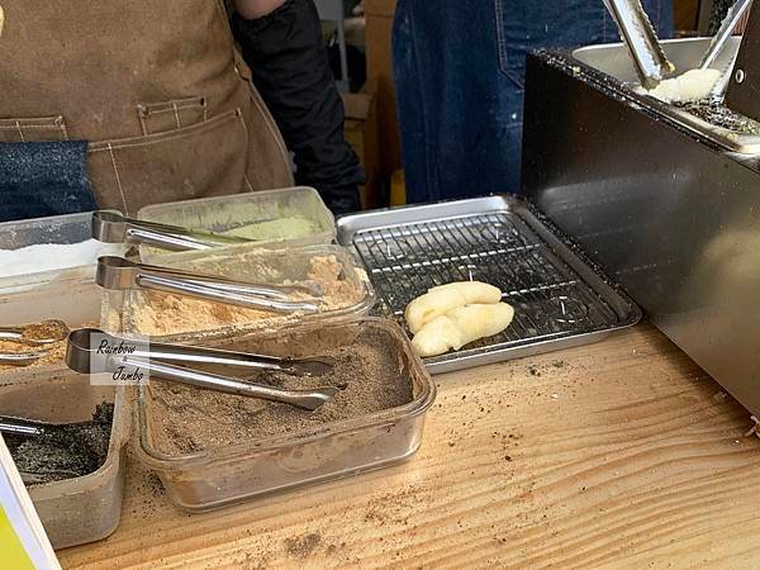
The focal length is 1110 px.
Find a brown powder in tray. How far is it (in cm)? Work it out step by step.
Location: (270, 419)
Edges: (153, 430), (407, 374)
Span in the image = sqrt((407 - 153)^2 + (430 - 374)^2) = 260 px
Physical span: about 20.1 cm
Distance = focal length * physical span / span in the image = 1110 * 20.1 / 260 = 85.8 cm
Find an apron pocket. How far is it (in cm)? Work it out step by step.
Location: (171, 165)
Edges: (91, 181), (246, 148)
Span in the image = sqrt((246 - 91)^2 + (181 - 148)^2) = 158 px
Physical span: about 18.9 cm
Distance = focal length * physical span / span in the image = 1110 * 18.9 / 158 = 132.8 cm
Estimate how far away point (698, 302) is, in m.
0.916
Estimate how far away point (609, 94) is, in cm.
100.2
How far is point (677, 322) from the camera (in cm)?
94.3
